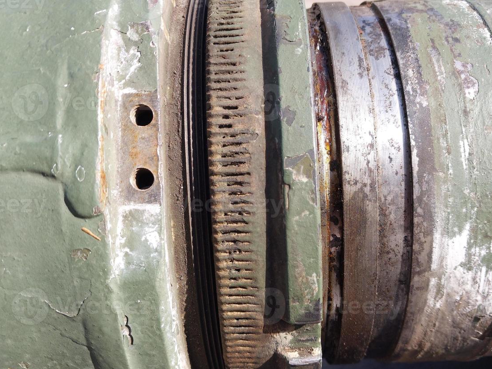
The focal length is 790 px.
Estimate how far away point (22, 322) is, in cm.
54.4
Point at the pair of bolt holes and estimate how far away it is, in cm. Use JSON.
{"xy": [142, 173], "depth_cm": 54.9}
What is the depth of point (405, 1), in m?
0.65
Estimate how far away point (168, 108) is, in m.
0.58
